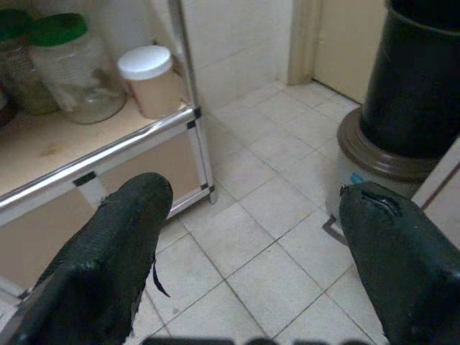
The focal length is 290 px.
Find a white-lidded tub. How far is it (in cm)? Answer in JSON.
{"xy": [149, 83], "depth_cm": 60.8}
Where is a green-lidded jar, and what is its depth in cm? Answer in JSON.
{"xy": [72, 67], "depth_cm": 59.2}
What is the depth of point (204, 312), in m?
0.755
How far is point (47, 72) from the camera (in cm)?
59.4
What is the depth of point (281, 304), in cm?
75.7
